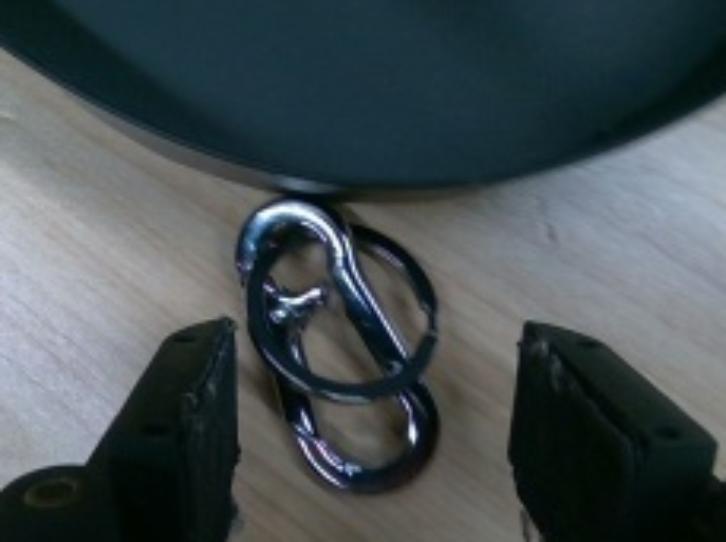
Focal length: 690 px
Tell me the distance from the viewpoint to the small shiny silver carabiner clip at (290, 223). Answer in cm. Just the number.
10.9
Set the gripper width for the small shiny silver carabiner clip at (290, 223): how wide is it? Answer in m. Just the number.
0.029
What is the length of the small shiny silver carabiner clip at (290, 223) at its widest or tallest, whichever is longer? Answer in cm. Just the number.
4.7
